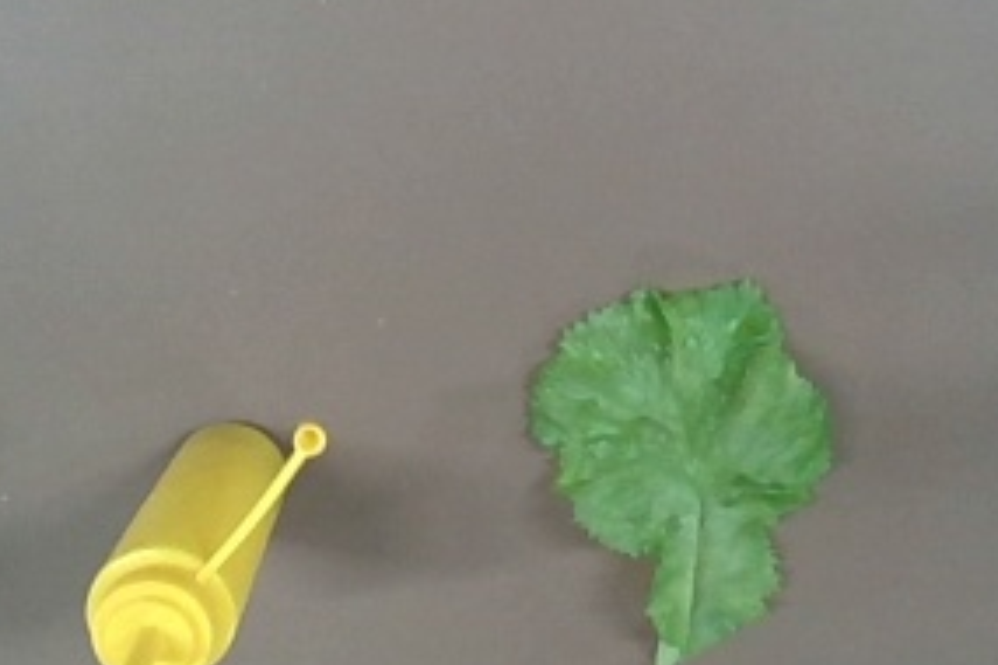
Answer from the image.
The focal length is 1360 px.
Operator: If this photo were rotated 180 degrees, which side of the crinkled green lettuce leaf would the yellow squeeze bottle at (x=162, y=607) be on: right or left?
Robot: Right
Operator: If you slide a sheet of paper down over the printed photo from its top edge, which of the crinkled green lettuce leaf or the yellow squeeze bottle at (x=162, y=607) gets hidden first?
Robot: The crinkled green lettuce leaf
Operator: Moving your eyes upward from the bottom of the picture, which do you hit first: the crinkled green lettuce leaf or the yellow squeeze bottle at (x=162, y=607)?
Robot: The yellow squeeze bottle
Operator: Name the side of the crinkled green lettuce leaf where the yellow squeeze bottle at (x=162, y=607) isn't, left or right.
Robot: Right
